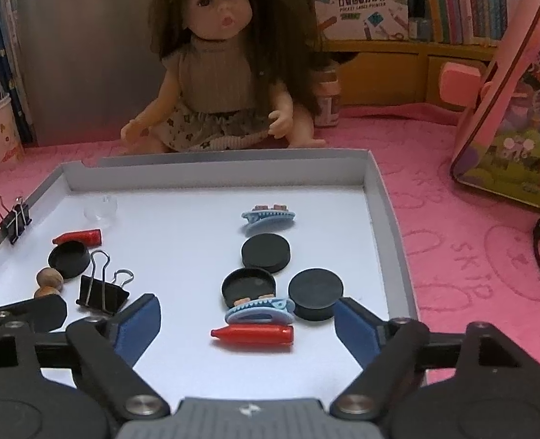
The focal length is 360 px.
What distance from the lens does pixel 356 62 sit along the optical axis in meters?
0.40

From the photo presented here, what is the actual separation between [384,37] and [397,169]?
186 millimetres

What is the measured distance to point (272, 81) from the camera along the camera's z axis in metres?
0.35

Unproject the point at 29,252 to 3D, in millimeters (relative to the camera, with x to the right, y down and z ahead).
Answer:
(-205, 29, 262)

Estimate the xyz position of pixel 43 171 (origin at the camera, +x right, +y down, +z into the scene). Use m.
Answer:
(-0.290, -0.061, 0.397)

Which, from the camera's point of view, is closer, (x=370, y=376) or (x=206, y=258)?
(x=370, y=376)

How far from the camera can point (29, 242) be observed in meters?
0.27

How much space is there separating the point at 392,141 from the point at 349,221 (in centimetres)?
15.2

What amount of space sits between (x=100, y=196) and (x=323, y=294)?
0.24 metres

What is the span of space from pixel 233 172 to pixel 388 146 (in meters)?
0.17

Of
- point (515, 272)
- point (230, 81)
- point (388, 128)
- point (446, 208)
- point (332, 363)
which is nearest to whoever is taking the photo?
point (332, 363)

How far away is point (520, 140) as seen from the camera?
0.805 feet

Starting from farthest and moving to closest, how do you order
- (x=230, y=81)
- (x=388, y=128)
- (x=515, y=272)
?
1. (x=388, y=128)
2. (x=230, y=81)
3. (x=515, y=272)

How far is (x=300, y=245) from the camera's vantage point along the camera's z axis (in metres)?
0.26

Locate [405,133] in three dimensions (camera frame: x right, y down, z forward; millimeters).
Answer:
(154, -96, 384)

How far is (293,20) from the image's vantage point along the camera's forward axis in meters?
0.33

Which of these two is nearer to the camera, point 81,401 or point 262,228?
point 81,401

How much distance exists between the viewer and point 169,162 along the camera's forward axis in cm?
31.4

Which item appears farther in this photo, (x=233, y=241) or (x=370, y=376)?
(x=233, y=241)

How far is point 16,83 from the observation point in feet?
1.33

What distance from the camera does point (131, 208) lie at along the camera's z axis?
0.31 meters

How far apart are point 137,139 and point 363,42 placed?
0.932ft

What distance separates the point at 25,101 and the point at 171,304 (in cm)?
41.6
